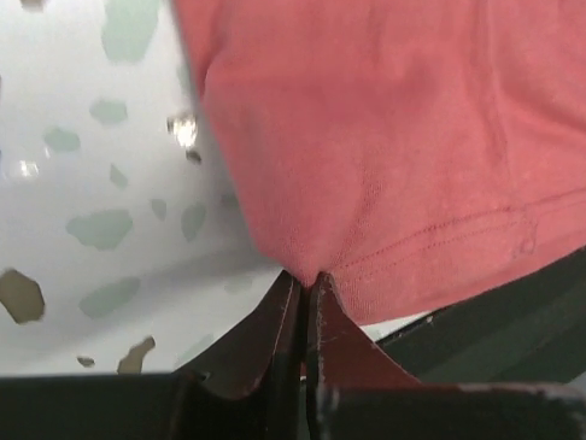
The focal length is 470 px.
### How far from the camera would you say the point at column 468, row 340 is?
25.6 centimeters.

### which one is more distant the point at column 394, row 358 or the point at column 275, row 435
The point at column 394, row 358.

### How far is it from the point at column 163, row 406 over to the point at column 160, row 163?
13.8 centimeters.

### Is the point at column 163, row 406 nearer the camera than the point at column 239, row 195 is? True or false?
True.

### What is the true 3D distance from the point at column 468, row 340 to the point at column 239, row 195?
16.7 centimeters.

